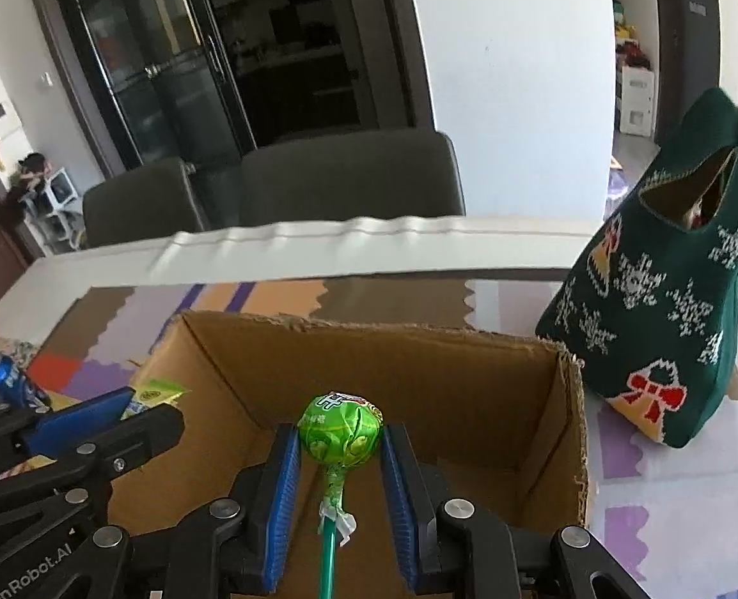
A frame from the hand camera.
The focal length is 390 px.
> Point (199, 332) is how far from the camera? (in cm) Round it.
24
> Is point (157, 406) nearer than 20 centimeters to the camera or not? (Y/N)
Y
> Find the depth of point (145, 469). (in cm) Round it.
20
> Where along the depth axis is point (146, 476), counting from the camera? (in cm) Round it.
20
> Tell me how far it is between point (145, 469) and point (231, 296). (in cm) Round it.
32
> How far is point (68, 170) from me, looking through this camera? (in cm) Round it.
156
